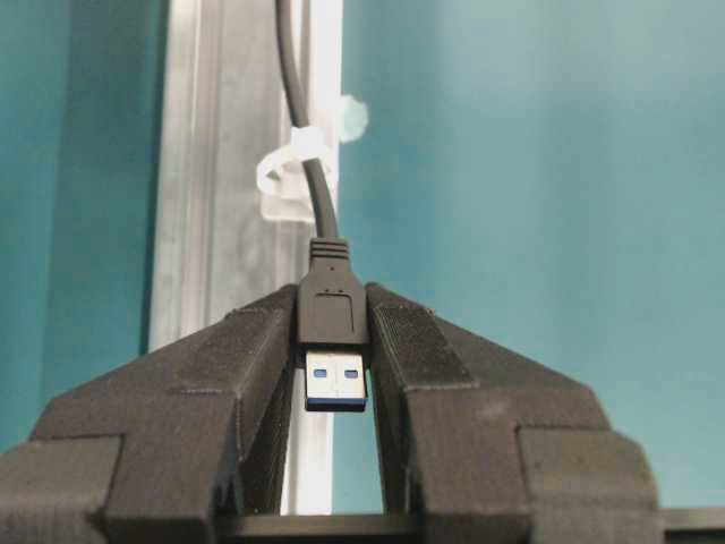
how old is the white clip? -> Can't tell its age from a photo.
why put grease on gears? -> It cuts friction and wear where the teeth mesh.
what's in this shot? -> Two dark gripper fingers have a black USB plug between them, with its cable running up past a white clip on a silvery metal strip against a teal background.
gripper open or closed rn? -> It's closed on the plug between its fingers.
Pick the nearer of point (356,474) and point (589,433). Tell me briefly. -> Point (589,433) is closer.
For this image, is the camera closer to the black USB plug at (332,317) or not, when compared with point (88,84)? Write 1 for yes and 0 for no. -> 1
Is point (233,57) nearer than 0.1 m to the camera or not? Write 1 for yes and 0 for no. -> 0
